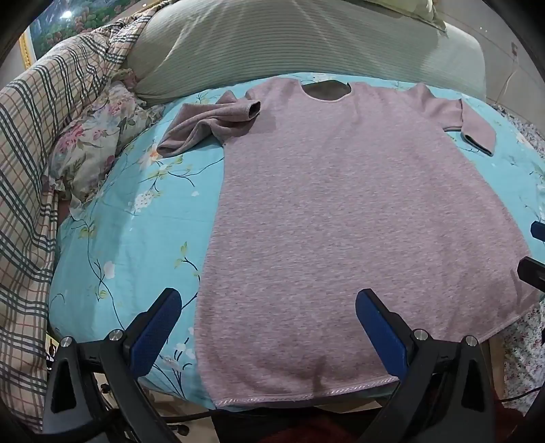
<question>Locate a mauve shirt and estimate the distance from the camera (centimeters). (Use "skip" if it's out of view.)</question>
<answer>x=341, y=204, 24.6 centimetres</answer>
<question>Order the blue floral bedsheet at x=136, y=231 and the surface at x=284, y=283 by distance to the camera: which is closest? (Use "skip" if it's out of view.)</question>
<answer>The surface at x=284, y=283.</answer>
<question>Tell me the distance between the camera and the surface at x=322, y=105. Use centimeters.</question>
<answer>39.1 centimetres.</answer>
<question>Find the distance between the surface at x=289, y=87 and the camera. Use centimeters.</question>
<answer>42.2 centimetres.</answer>
